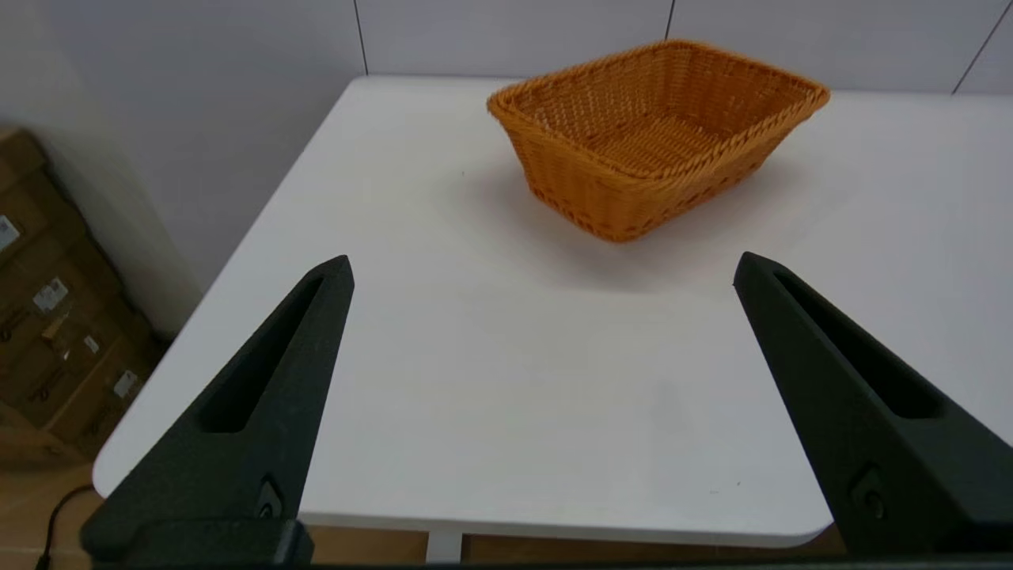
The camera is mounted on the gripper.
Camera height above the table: 0.277 m
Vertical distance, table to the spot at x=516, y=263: 0.000 m
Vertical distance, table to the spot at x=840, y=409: 0.205 m
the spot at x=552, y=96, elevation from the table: 0.071 m
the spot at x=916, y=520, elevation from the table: 0.208 m
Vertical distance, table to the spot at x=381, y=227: 0.000 m
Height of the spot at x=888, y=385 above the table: 0.209 m
